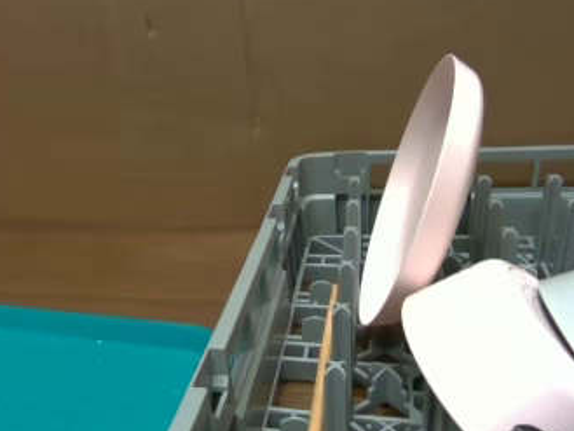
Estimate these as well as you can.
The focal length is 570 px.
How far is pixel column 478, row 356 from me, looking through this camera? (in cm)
24.8 cm
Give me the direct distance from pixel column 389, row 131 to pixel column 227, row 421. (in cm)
37.5 cm
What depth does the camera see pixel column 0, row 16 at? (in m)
0.594 m
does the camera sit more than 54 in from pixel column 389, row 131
Nope
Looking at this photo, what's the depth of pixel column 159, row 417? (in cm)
36.0 cm
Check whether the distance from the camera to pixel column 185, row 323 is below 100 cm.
Yep
